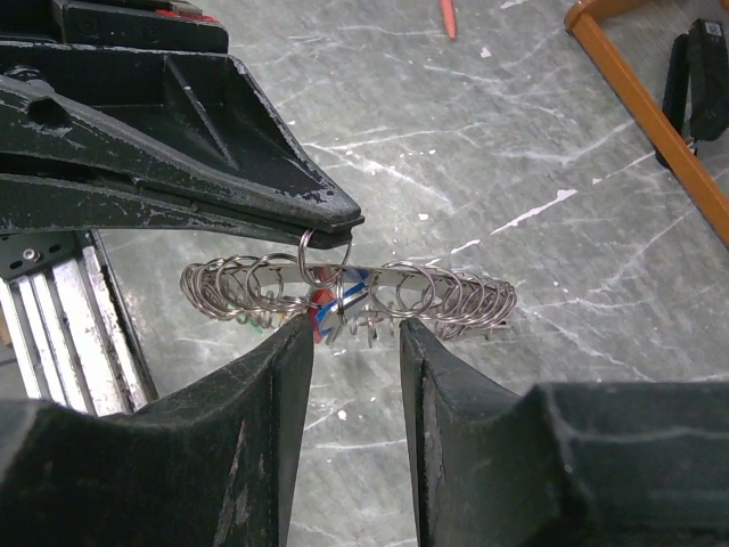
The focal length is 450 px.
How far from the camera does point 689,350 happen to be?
1.314 feet

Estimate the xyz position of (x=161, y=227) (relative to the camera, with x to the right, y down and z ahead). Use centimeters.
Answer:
(-6.2, -1.2, 13.0)

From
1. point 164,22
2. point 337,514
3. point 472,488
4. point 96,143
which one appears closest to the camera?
point 472,488

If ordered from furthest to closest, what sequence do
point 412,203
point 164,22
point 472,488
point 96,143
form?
1. point 412,203
2. point 164,22
3. point 96,143
4. point 472,488

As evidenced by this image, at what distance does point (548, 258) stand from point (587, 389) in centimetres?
41.5

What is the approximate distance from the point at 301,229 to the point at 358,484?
30.1 centimetres

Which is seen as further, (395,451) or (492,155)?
(492,155)

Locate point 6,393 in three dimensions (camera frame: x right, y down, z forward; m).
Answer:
(-0.315, 0.106, 0.381)

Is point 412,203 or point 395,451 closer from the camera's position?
point 395,451

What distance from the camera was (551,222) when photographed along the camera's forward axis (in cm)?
43.0

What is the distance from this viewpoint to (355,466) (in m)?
0.369

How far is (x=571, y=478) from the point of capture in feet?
0.105

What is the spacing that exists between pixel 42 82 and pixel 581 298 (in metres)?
0.414

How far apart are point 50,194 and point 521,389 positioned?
0.366m

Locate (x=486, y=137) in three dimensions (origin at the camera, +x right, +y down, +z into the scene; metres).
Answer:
(0.116, -0.135, 0.453)

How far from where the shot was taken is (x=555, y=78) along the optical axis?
0.474 m

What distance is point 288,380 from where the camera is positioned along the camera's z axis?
111mm

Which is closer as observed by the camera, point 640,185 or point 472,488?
point 472,488

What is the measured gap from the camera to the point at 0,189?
0.391 ft

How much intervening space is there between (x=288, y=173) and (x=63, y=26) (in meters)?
0.073

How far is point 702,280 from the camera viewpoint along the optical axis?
1.373 ft

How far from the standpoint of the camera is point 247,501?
0.087 m

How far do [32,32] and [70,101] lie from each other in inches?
1.55
